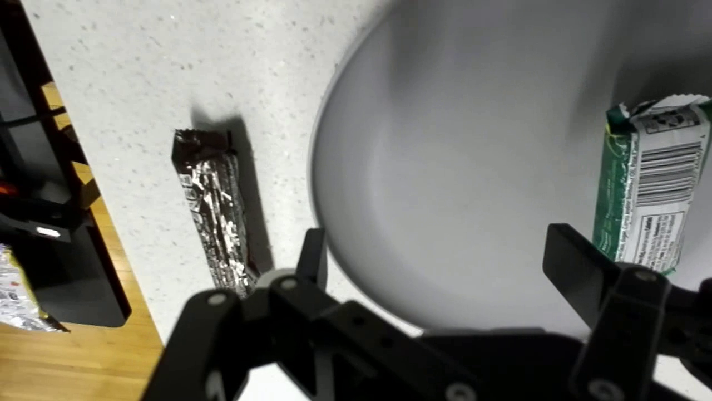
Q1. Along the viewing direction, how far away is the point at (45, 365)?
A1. Roughly 2.102m

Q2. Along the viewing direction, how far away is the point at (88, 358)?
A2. Roughly 2.031m

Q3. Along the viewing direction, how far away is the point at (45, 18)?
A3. Roughly 0.202m

